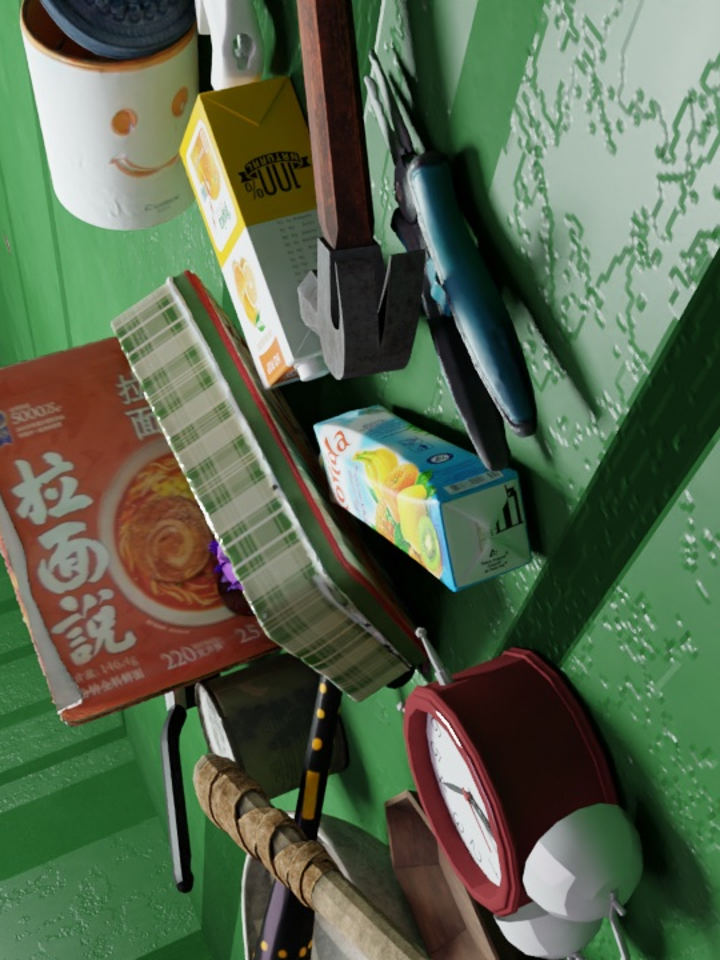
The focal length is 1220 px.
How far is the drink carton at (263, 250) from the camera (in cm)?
52.8
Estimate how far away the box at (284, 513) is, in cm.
58.5
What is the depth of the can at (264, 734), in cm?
81.8
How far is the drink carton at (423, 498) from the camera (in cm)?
47.6
